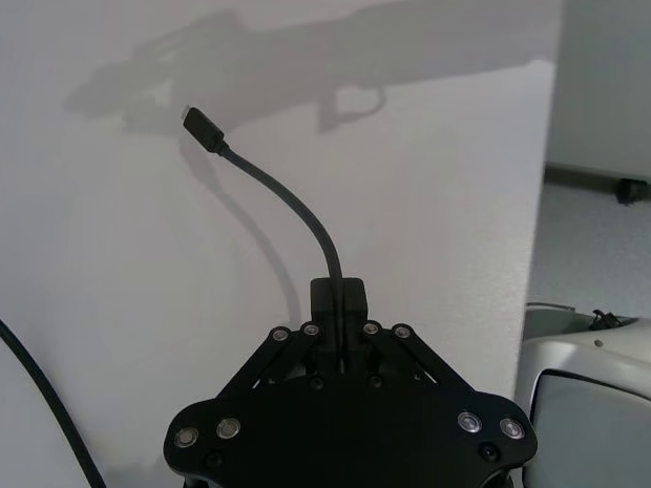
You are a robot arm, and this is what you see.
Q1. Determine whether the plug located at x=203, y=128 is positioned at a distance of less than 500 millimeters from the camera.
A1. yes

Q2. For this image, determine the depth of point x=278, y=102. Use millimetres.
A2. 244 millimeters

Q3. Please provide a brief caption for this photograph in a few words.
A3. Black gripper holding a cable

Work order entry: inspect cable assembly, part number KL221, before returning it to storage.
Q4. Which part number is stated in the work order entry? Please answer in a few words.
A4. Part number KL221

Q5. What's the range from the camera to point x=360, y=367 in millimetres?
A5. 148 millimeters

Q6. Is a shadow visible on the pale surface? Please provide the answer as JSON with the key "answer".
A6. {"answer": "yes"}

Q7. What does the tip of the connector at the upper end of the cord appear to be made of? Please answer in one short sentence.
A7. The tip of the connector appears to be made of metal.

